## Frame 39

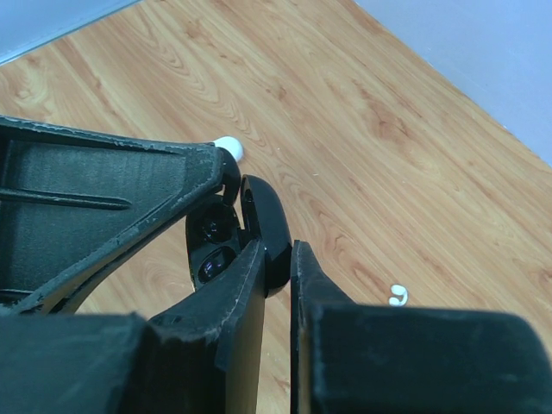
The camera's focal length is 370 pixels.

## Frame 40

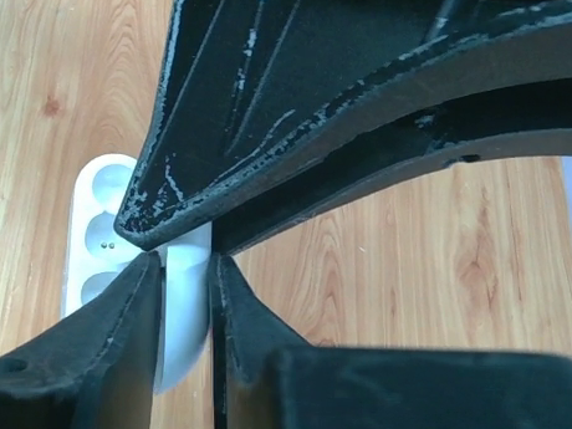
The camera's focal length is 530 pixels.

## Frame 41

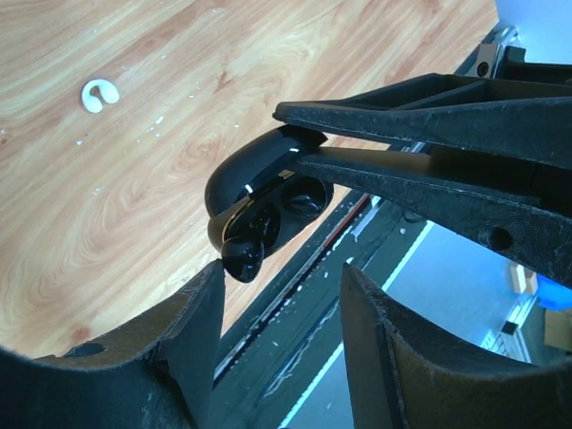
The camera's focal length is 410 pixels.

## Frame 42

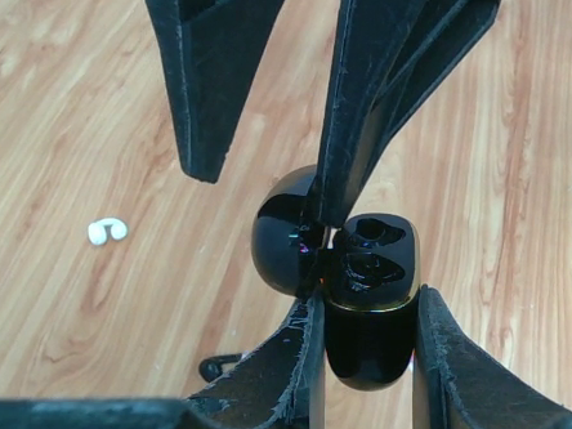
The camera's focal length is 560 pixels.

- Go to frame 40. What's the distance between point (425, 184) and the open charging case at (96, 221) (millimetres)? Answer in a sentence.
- They're about 479 mm apart.
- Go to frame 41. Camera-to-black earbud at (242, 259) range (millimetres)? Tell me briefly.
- Looks like 137 mm.
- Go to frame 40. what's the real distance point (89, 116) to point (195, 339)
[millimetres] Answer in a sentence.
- My estimate is 332 mm.
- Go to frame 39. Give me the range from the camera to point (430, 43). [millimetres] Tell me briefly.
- Roughly 590 mm from the viewpoint.
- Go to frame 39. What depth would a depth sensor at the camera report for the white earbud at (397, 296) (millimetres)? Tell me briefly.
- Close to 449 mm.
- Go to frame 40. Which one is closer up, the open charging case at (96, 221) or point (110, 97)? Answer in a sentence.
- The open charging case at (96, 221) is closer to the camera.
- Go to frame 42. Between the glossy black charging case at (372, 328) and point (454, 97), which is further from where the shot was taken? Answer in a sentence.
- It would be point (454, 97).
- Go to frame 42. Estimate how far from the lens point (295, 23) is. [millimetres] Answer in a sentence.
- It's roughly 573 mm from the lens.
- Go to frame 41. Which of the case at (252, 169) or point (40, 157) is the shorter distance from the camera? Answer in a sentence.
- The case at (252, 169) is closer.
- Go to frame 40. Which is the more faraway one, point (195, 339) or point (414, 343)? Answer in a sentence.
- Point (414, 343) is more distant.
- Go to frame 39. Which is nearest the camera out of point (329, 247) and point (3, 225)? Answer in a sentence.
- That's point (3, 225).
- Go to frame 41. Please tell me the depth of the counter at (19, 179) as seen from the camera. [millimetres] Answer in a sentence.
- I'd estimate 308 mm.
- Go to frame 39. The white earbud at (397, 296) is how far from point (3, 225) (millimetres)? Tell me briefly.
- Approximately 414 mm.
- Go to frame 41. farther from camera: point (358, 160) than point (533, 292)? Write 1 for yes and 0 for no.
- 0
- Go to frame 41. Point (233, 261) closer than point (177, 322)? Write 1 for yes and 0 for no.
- 0
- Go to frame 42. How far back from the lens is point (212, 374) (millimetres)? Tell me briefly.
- Looks like 390 mm.
